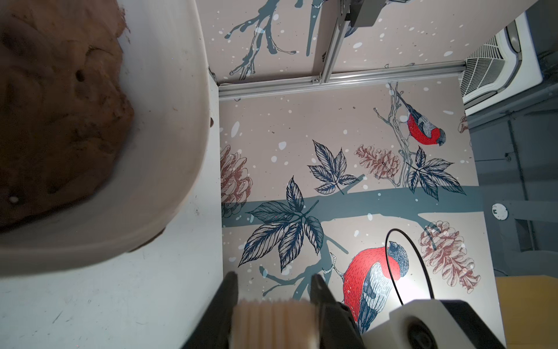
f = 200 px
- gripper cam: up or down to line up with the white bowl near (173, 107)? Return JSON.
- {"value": "up"}
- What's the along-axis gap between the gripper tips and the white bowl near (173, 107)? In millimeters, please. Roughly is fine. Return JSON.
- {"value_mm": 118}
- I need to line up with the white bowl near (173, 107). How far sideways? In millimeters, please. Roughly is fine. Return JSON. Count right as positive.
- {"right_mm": -91}
